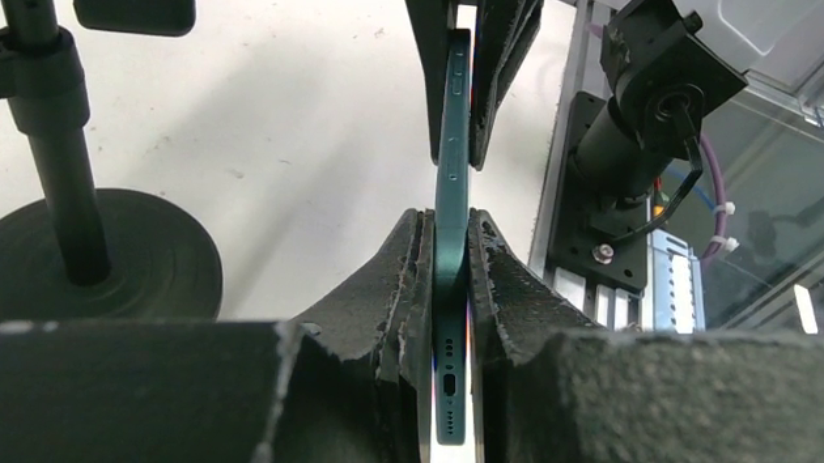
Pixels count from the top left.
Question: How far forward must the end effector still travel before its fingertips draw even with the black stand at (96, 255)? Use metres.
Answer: 0.040

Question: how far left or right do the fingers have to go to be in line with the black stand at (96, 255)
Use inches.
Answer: 6.1 left

